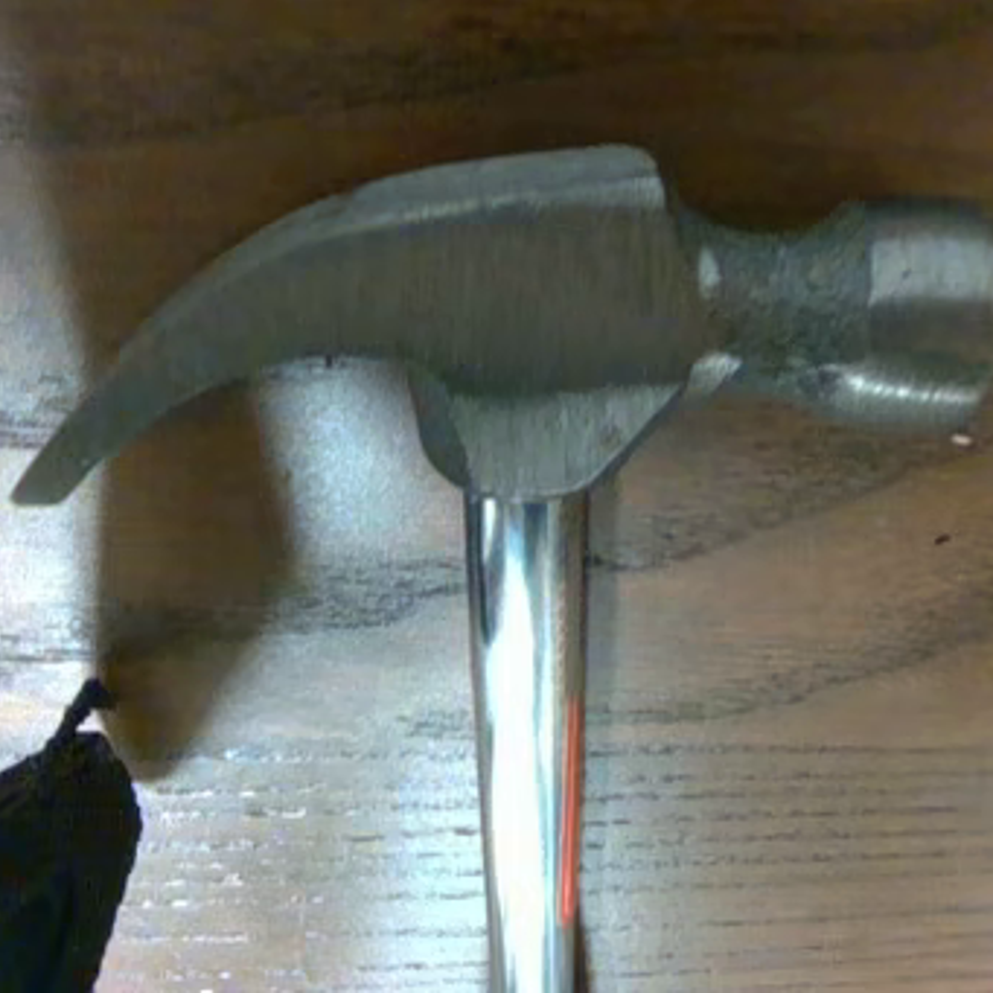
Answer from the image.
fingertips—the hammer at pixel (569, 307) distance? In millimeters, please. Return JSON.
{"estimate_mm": 57}
